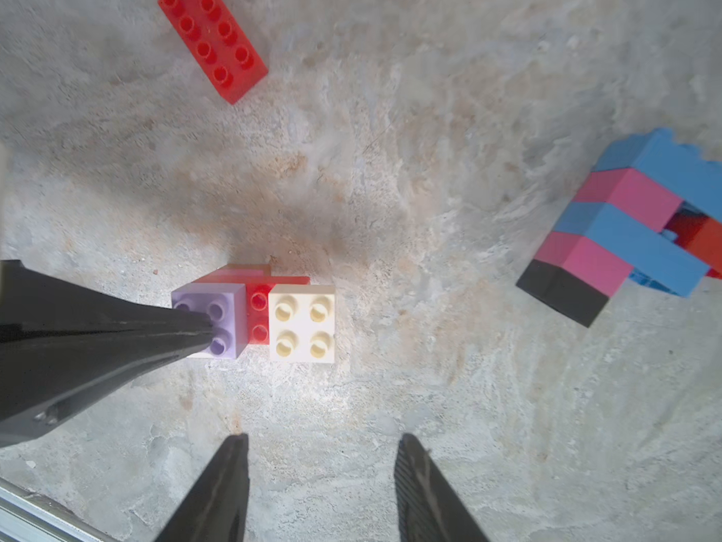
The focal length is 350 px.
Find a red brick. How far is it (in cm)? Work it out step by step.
Position in the image: (214, 31)
Opposite edges: (189, 50), (235, 19)
Apparent size = √((235 - 189)² + (50 - 19)²) = 55 px
True size ≈ 3.2 cm
Distance = focal length · true size / apparent size = 350 · 3.2 / 55 = 20.4 cm
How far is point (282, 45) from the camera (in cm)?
21.9
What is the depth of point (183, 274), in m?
0.247
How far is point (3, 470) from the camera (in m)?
0.286
